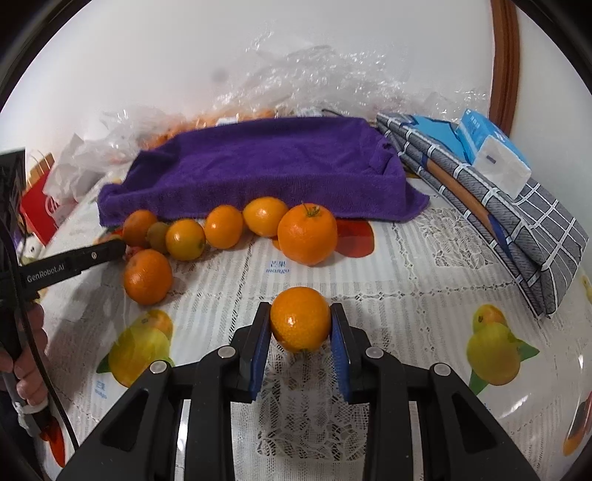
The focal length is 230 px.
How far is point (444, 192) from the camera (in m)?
0.207
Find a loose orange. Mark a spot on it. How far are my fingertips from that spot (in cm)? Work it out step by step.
Where the fingertips would meet: at (302, 314), depth: about 12.9 cm
Loose orange: at (299, 319), depth: about 10.1 cm
Ahead = object depth - fingertip depth = 10.1 - 12.9 = -2.8 cm
Right of the fingertips: about -0.1 cm
Down from the fingertips: about -0.6 cm
Distance = sqrt(ahead^2 + right^2 + down^2) = sqrt((-2.8)^2 + (-0.1)^2 + (-0.6)^2) = 2.9 cm
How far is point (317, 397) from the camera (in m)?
0.101
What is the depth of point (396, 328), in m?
0.126
